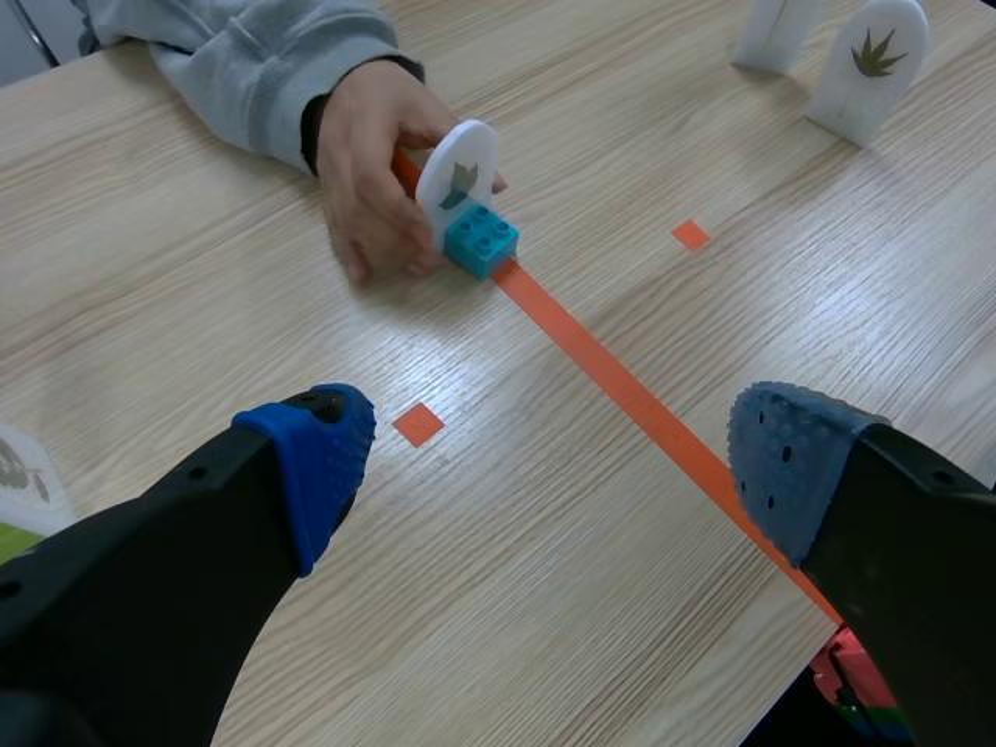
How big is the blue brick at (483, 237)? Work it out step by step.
Actual size ≈ 3.7 cm
Endpoints: (462, 265), (500, 216)
Size in pixels = √((500 - 462)² + (265 - 216)²) = 62 px
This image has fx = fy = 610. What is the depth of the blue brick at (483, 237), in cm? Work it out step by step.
Depth = focal length · actual size / size in pixels = 610 · 3.7 / 62 = 36.4 cm
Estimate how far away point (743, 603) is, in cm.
28.8
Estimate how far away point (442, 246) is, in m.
0.363
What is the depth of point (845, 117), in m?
0.432
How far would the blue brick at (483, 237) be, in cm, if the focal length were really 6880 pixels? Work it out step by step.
Depth = focal length · actual size / size in pixels = 6880 · 3.7 / 62 = 410.6 cm
